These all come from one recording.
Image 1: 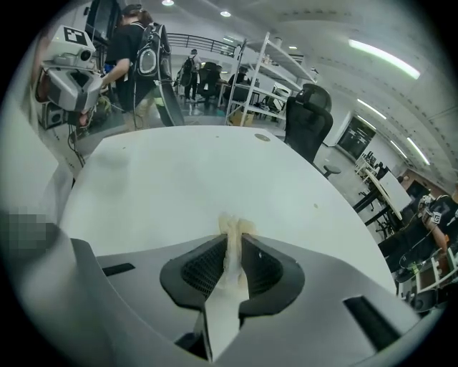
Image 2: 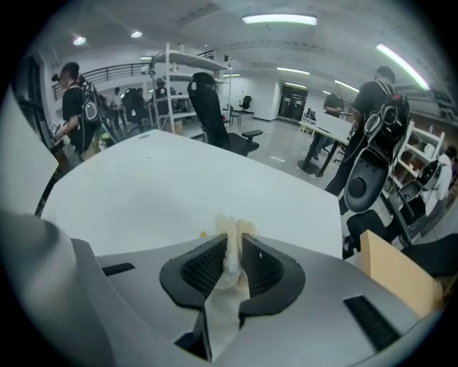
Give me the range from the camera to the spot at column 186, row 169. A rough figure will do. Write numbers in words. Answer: twenty-one centimetres
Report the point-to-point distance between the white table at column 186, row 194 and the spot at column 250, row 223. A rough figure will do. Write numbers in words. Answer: eleven centimetres
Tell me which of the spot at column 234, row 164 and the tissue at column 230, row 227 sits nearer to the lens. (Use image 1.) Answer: the tissue at column 230, row 227
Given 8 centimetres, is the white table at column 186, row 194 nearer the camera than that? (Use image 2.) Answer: no
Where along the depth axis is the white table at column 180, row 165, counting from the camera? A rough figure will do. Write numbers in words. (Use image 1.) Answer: eighteen centimetres
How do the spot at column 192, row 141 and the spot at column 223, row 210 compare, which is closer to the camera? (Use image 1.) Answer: the spot at column 223, row 210
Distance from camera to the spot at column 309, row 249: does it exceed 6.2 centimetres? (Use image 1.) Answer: yes
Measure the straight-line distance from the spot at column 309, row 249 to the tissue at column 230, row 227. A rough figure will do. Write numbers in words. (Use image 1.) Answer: twelve centimetres
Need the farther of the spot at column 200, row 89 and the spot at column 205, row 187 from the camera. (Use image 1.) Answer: the spot at column 200, row 89
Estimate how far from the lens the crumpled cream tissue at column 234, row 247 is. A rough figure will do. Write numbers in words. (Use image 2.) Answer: ten centimetres
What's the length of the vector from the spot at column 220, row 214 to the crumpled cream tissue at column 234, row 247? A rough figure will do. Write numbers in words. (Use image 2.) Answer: five centimetres
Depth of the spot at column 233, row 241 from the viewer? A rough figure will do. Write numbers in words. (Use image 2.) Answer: eleven centimetres
